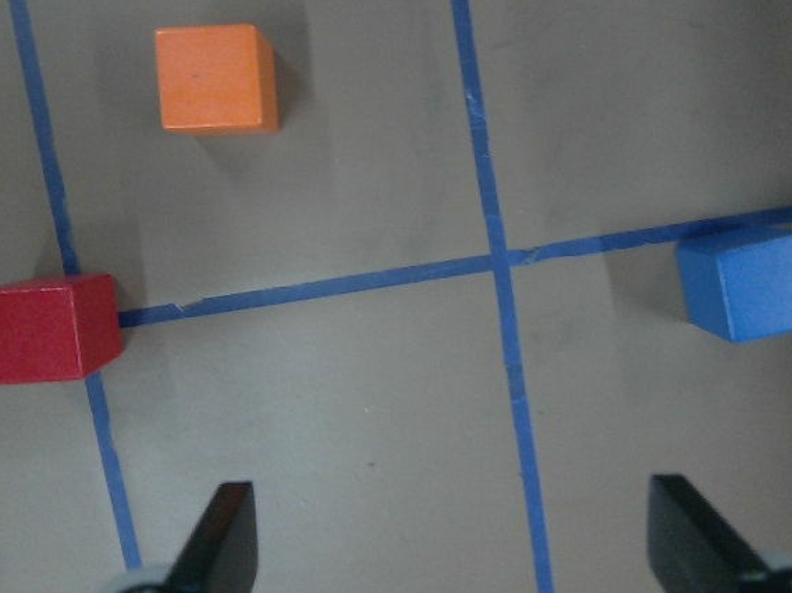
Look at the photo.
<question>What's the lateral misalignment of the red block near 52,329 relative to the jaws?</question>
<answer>With respect to the gripper tips, the lateral displacement of the red block near 52,329 is 18.8 centimeters to the left.</answer>
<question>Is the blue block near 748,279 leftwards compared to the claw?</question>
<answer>No.</answer>
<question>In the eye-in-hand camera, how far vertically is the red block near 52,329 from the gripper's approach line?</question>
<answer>In the end effector's frame, the red block near 52,329's up/down displacement from the approach line is 0.3 centimeters up.</answer>
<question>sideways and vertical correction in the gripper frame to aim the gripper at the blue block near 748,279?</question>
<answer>To center the blue block near 748,279 on the tool axis, the gripper moves 16.5 centimeters to the right and 2.8 centimeters up.</answer>
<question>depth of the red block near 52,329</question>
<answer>Looking through the camera, the red block near 52,329 is about 32.8 centimeters away.</answer>
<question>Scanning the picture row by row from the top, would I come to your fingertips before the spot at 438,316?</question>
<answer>No.</answer>
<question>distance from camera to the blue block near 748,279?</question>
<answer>The camera's distance to the blue block near 748,279 comes out to 33.0 centimeters.</answer>
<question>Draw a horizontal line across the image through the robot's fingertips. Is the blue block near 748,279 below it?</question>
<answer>No.</answer>
